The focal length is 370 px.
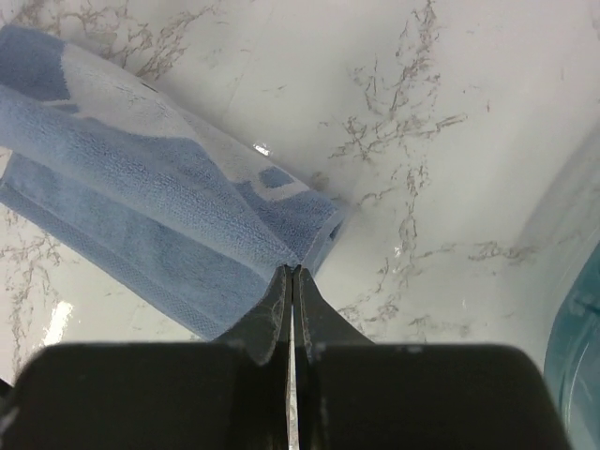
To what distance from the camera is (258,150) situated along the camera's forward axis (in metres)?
0.25

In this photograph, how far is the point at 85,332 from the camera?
0.963 feet

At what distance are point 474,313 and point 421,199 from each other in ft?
0.26

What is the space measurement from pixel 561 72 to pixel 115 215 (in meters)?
0.30

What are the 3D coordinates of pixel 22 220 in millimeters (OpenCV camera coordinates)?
(-225, -4, 296)

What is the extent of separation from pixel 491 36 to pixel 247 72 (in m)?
0.15

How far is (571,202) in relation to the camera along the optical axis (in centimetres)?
21.5

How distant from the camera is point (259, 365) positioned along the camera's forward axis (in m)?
0.04

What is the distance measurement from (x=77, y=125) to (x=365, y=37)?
17.8cm

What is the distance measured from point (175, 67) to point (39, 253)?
18.8 centimetres

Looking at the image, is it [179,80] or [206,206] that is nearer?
[206,206]

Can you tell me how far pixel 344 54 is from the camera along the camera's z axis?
0.23m

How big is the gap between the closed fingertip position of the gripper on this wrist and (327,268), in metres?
0.10

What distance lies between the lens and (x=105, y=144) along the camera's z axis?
192 millimetres

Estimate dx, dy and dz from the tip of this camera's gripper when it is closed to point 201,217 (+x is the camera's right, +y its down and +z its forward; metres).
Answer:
(-0.045, -0.025, 0.030)

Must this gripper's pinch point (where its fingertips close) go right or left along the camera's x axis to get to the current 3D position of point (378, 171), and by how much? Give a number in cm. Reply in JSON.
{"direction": "right", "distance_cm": 5.3}

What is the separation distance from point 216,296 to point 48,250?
0.15 m

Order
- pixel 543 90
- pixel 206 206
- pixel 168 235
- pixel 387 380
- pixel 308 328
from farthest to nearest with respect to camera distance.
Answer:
pixel 168 235 → pixel 543 90 → pixel 206 206 → pixel 308 328 → pixel 387 380

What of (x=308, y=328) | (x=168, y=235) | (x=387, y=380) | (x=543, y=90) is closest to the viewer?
(x=387, y=380)

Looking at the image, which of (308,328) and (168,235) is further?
(168,235)

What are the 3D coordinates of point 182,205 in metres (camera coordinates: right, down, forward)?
(-0.057, -0.010, 0.181)

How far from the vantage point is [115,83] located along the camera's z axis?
0.21 m

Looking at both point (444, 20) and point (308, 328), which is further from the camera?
point (444, 20)

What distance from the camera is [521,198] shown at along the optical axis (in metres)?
0.22

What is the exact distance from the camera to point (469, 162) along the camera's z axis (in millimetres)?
225

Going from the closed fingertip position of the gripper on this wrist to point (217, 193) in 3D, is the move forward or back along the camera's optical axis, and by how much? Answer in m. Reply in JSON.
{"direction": "forward", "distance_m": 0.035}

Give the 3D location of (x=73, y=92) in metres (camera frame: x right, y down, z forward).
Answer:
(-0.140, -0.083, 0.226)
